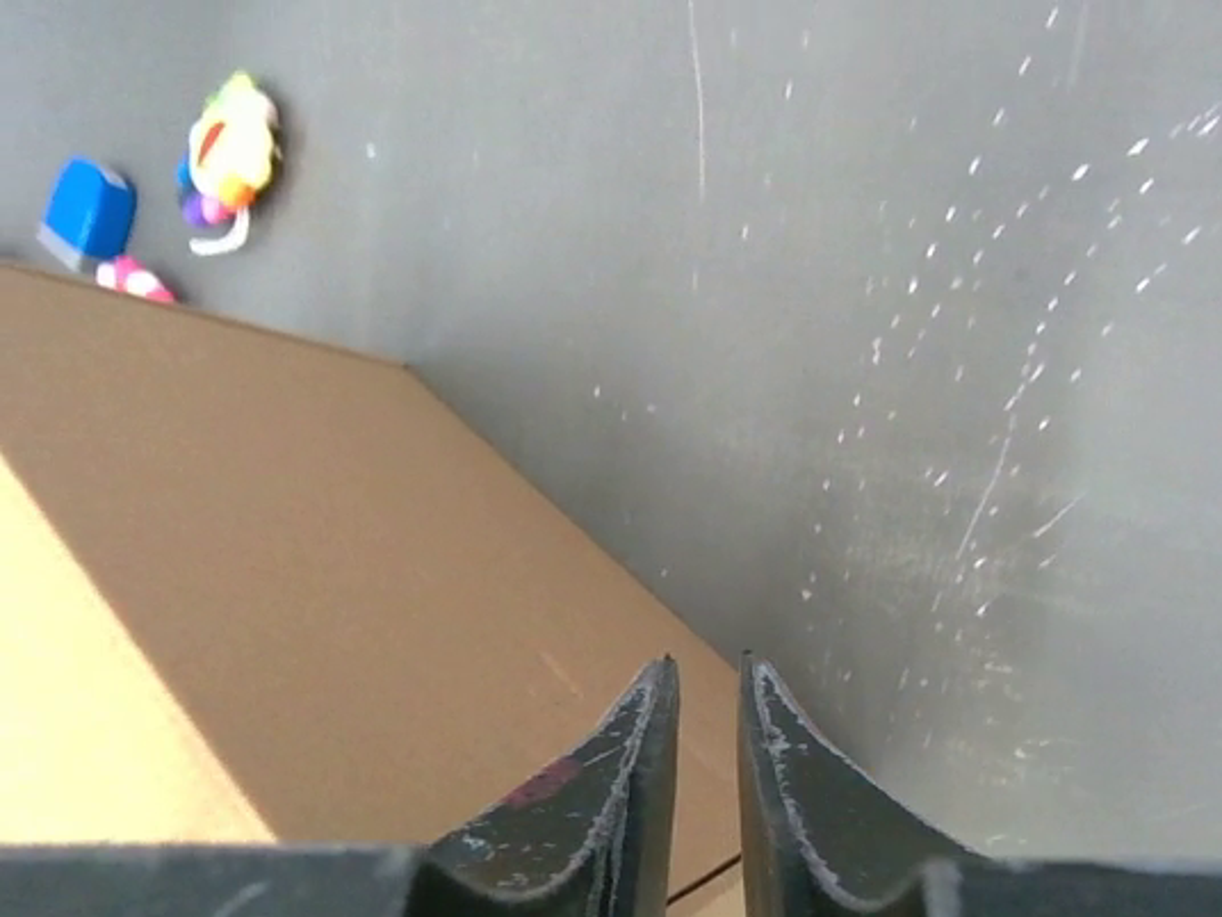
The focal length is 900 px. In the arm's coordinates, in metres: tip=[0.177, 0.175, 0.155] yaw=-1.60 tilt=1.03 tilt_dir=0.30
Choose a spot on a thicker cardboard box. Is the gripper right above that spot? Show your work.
Thicker cardboard box: pixel (297, 617)
Spot straight below the gripper: (934, 653)
Offset right in the image ≈ -0.098 m
Offset up in the image ≈ 0.010 m
Image right, in the arm's axes = (cos(yaw), sin(yaw)) = (cos(-1.60), sin(-1.60)) = (-0.029, -1.000)
Image up, in the arm's axes = (-sin(yaw), cos(yaw)) = (1.000, -0.029)
Move = offset right × image right + offset up × image up = -0.098 × (-0.029, -1.000) + 0.010 × (1.000, -0.029) = (0.013, 0.098) m
Goal = tip + move = (0.177, 0.175) + (0.013, 0.098) = (0.190, 0.273) m
Distance to move = √(0.013² + 0.098²) = 0.099 m
Lined up (within 0.02 m)? 0.099 ≥ 0.02, so no
